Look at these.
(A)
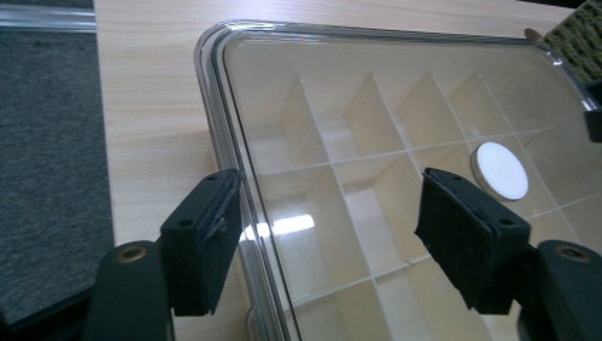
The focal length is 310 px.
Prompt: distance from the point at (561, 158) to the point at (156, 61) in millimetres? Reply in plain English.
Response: Close to 340 millimeters.

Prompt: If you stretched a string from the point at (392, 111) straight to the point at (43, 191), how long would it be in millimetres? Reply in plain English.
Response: Roughly 832 millimeters.

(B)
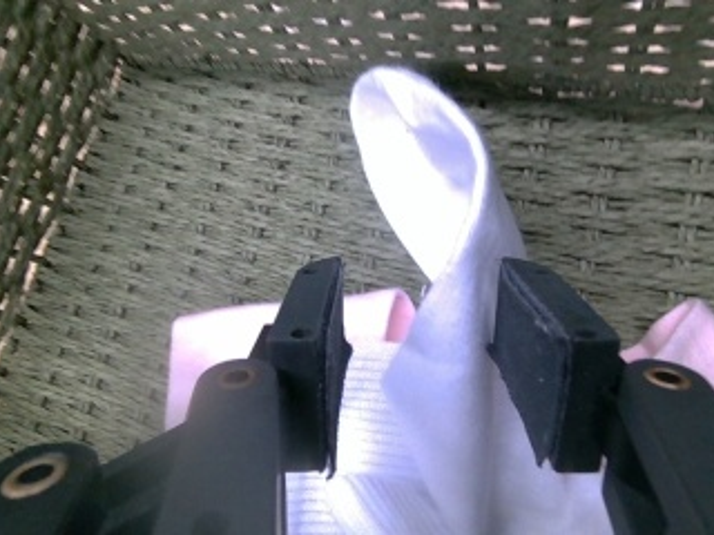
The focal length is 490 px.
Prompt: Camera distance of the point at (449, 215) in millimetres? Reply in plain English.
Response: Estimated at 156 millimeters.

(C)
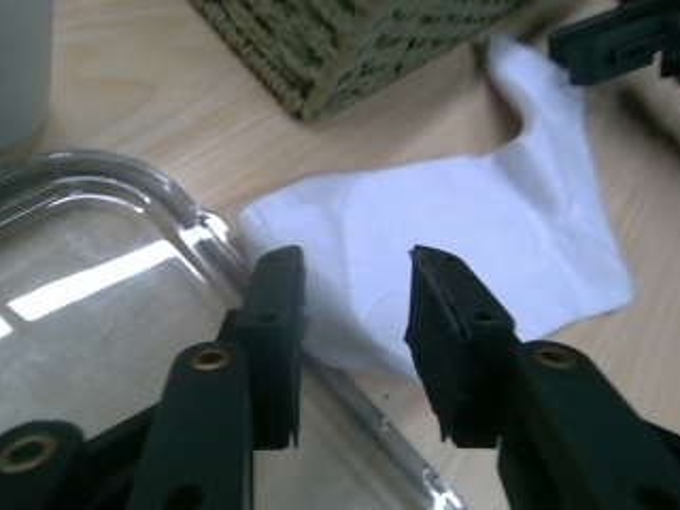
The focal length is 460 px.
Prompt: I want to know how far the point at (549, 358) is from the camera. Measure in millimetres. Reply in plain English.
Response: Roughly 73 millimeters.

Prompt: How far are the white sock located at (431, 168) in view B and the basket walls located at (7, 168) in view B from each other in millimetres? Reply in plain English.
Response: The distance is about 184 millimeters.

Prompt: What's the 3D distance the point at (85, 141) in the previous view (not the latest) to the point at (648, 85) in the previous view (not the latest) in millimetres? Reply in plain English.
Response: approx 246 millimeters

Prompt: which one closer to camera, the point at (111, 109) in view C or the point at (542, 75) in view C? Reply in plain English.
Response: The point at (111, 109) in view C.

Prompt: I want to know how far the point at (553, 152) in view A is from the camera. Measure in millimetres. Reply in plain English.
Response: Roughly 271 millimeters.

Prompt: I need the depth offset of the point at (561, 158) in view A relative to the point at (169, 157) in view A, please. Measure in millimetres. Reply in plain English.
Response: Approximately 71 millimeters.

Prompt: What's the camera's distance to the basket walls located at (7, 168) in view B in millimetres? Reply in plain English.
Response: 213 millimeters, roughly.

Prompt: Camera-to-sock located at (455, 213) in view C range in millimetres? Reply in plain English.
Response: It's 191 millimeters away.

